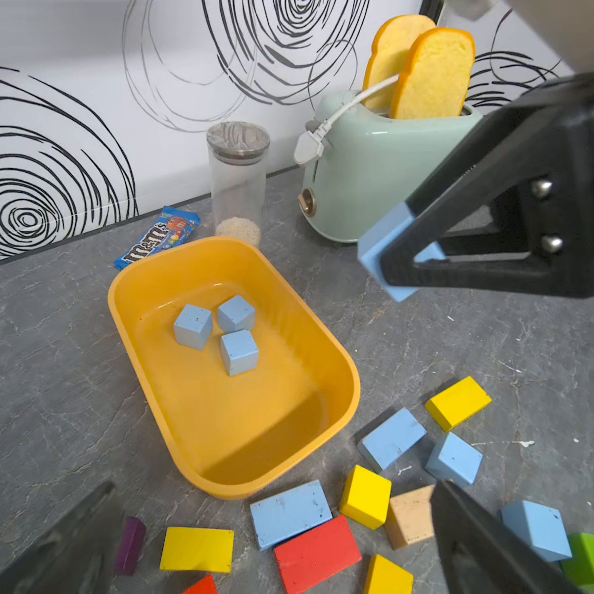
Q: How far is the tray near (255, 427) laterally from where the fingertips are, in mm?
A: Estimate: 19 millimeters left.
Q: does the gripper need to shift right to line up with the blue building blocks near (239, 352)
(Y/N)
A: N.
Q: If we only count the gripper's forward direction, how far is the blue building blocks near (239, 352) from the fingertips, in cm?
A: Something like 20.8 centimeters.
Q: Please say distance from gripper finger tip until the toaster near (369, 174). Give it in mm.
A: About 390 millimeters from the toaster near (369, 174).
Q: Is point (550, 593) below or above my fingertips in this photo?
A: In the photo, point (550, 593) is below the fingertips.
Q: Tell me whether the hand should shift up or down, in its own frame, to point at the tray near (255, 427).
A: Shift down.
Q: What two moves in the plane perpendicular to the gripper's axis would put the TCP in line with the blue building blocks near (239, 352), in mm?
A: It's 36 millimeters left and 103 millimeters down.
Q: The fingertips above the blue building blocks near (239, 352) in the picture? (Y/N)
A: N.
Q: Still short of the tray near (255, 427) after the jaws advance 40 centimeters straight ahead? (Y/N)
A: N.
